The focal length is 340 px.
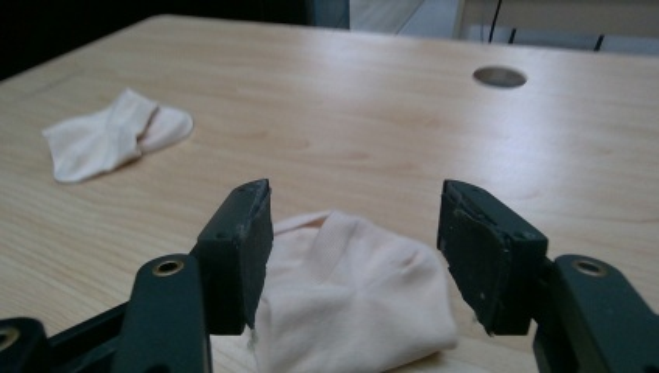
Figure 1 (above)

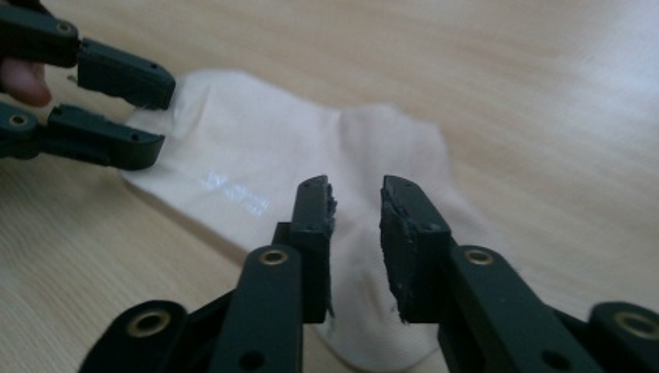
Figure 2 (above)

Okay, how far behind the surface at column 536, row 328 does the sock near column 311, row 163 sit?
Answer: 0.104 m more distance.
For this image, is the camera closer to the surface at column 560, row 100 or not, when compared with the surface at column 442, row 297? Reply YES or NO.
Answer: NO
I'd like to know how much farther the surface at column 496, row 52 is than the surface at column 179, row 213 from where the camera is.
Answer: 0.024 m, approximately.
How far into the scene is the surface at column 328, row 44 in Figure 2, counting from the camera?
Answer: Somewhere near 0.199 m.
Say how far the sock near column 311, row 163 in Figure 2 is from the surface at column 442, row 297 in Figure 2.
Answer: About 0.093 m.
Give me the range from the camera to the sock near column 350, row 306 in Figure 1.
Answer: The sock near column 350, row 306 in Figure 1 sits about 0.171 m away.
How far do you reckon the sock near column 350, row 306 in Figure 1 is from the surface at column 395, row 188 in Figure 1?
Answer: Approximately 0.090 m.
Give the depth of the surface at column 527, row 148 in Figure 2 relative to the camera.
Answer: The camera is 0.145 m from the surface at column 527, row 148 in Figure 2.
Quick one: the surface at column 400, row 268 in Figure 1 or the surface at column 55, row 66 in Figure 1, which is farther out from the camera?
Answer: It would be the surface at column 55, row 66 in Figure 1.
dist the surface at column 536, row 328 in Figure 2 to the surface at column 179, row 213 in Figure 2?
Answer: The distance is about 0.143 m.
